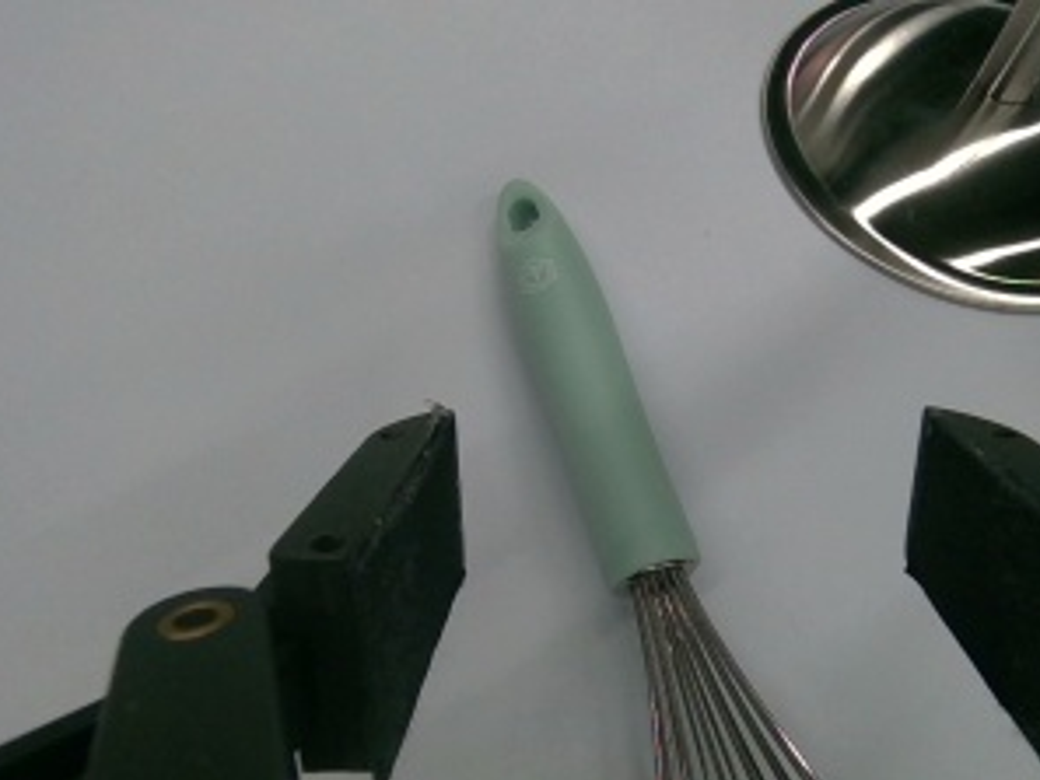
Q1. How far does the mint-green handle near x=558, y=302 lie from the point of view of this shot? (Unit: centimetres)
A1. 19.5 centimetres.

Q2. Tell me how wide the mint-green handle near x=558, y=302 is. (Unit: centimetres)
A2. 2.2 centimetres.

